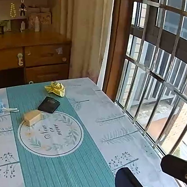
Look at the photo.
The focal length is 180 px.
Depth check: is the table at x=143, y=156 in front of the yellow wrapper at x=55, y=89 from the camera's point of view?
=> Yep.
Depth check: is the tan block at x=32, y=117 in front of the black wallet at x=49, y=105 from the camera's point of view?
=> Yep.
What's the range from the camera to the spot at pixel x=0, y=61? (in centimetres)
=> 102.6
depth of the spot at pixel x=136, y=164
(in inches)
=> 18.9
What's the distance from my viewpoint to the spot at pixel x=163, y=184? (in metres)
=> 0.433
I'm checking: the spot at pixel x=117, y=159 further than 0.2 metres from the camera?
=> Yep.
